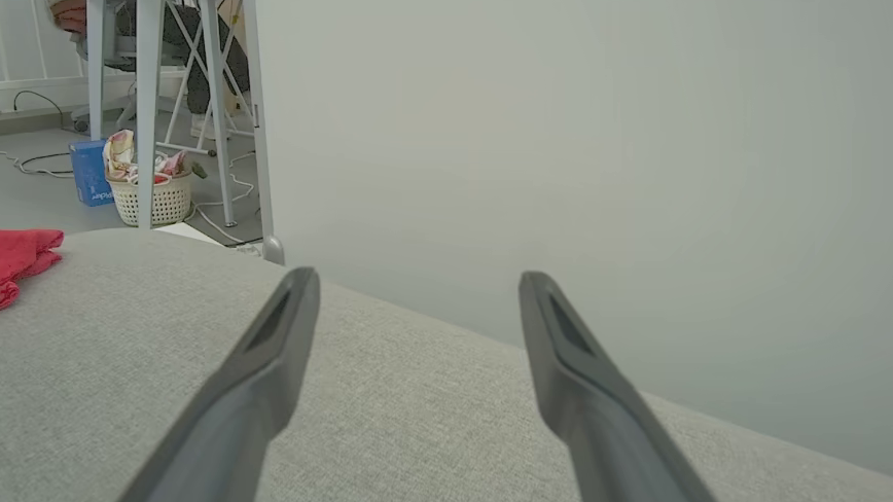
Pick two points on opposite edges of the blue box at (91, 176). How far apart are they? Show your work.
Real size ~ 20.7 cm
Endpoints: (86, 141), (95, 204)
Apparent size = sqrt((95 - 86)**2 + (204 - 141)**2) = 64 px
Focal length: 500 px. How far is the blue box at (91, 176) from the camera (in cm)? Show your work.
Distance from the camera = focal length * real size / apparent size = 500 * 20.7 / 64 = 161.7 cm
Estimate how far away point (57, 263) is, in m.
0.46
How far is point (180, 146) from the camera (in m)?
2.48
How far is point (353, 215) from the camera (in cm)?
70.8
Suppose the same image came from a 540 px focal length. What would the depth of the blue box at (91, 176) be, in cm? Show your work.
Distance from the camera = focal length * real size / apparent size = 540 * 20.7 / 64 = 174.7 cm
